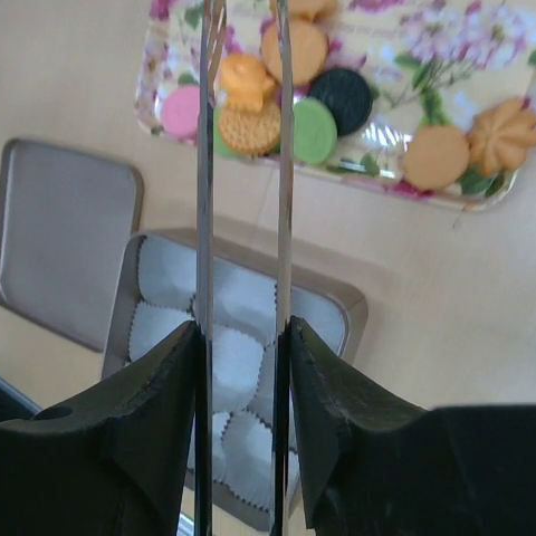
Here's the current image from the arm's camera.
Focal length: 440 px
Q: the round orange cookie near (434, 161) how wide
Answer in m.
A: 0.038 m
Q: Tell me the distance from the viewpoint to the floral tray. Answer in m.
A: 0.278 m
